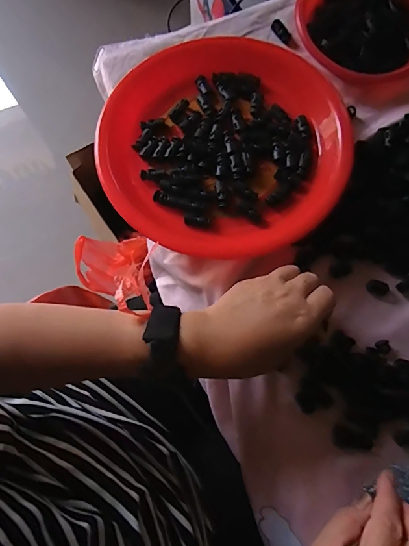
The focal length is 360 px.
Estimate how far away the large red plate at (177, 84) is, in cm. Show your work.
Endpoints: (94, 147), (353, 147)
Actual size ≈ 27.9 cm
Apparent size = 353 − 94 = 259 px
Distance = focal length × actual size ÷ apparent size = 360 × 27.9 ÷ 259 = 38.8 cm
